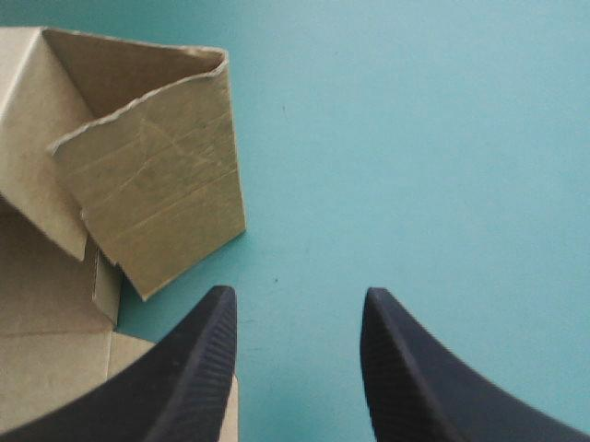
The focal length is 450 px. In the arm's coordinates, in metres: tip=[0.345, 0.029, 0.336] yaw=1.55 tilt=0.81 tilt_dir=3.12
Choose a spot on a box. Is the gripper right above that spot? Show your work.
Box: pixel (117, 143)
Where the gripper would land: (293, 383)
Offset right in the image ≈ -0.093 m
Offset up in the image ≈ 0.103 m
Image right, in the arm's axes = (cos(yaw), sin(yaw)) = (cos(1.55), sin(1.55)) = (0.021, 1.000)
Image up, in the arm's axes = (-sin(yaw), cos(yaw)) = (-1.000, 0.021)
Move = offset right · image right + offset up · image up = -0.093 · (0.021, 1.000) + 0.103 · (-1.000, 0.021) = (-0.105, -0.091) m
Goal = tip + move = (0.345, 0.029) + (-0.105, -0.091) = (0.240, -0.062) m
Distance to move = √((-0.105)² + (-0.091)²) = 0.139 m
Lined up (within 0.02 m)? 0.139 ≥ 0.02, so no
